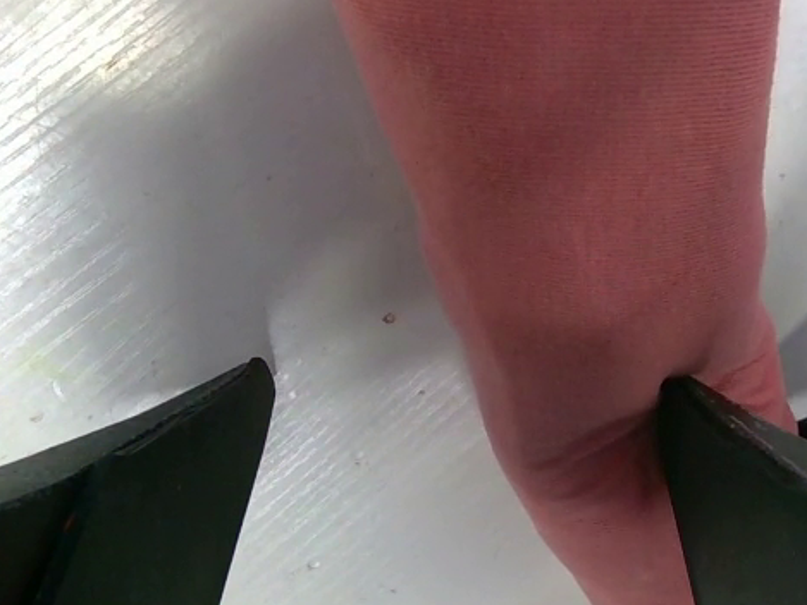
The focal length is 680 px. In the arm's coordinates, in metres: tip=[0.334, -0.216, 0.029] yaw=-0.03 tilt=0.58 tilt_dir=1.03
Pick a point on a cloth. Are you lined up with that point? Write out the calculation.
Cloth: pixel (561, 42)
Where the gripper would land: (439, 345)
Offset right in the picture ≈ 0.011 m
Offset up in the picture ≈ 0.071 m
Picture right, in the arm's axes = (cos(yaw), sin(yaw)) = (cos(-0.03), sin(-0.03)) = (1.000, -0.030)
Picture up, in the arm's axes = (-sin(yaw), cos(yaw)) = (0.030, 1.000)
Move = offset right × picture right + offset up × picture up = 0.011 × (1.000, -0.030) + 0.071 × (0.030, 1.000) = (0.013, 0.071) m
Target = tip + move = (0.334, -0.216) + (0.013, 0.071) = (0.347, -0.145) m
Distance to move = √(0.013² + 0.071²) = 0.072 m
Lined up (within 0.02 m)? 0.072 ≥ 0.02, so no
